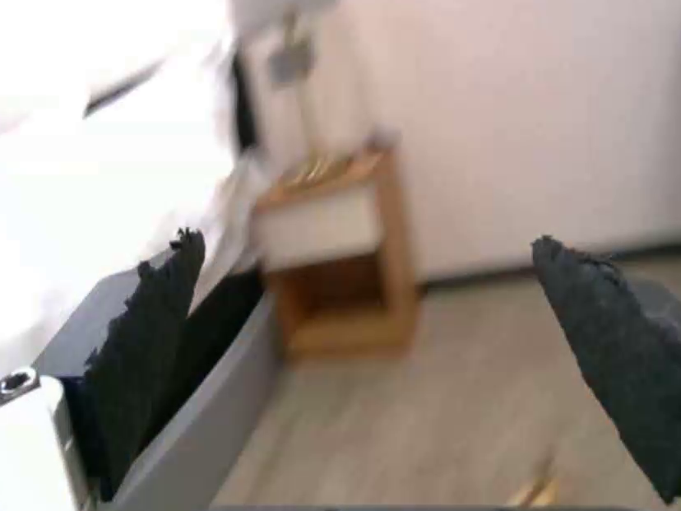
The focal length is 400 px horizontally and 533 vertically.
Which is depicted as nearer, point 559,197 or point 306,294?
point 559,197

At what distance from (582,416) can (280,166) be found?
44.12 inches

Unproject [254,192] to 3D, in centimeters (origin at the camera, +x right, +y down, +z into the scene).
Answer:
(-29.8, -16.5, 138.4)

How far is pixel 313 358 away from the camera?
4.323 ft

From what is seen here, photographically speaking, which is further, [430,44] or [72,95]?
[72,95]

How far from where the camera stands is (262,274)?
1314 millimetres

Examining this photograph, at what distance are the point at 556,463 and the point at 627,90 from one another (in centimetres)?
81.8

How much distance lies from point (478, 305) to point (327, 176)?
58.5 cm

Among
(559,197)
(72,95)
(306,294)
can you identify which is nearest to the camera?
(559,197)

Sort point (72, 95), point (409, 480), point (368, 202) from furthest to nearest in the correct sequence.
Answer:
point (72, 95)
point (368, 202)
point (409, 480)

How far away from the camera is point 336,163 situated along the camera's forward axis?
3.869 ft

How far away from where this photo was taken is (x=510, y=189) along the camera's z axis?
127.7 cm

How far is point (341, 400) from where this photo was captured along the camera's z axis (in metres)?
1.127

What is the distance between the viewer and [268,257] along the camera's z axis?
123.7 centimetres

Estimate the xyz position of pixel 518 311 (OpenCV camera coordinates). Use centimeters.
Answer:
(53.9, 12.7, 121.4)

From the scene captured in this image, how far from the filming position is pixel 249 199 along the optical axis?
1351mm

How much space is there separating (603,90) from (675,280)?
0.442m

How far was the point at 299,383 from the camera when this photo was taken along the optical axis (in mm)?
1240

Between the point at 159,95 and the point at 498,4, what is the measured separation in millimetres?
1107

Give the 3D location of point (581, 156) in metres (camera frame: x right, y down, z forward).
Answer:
(0.716, -0.221, 1.188)

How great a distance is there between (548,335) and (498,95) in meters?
0.550

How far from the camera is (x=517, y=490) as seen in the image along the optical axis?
76.5 cm

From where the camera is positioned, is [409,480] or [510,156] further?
[510,156]
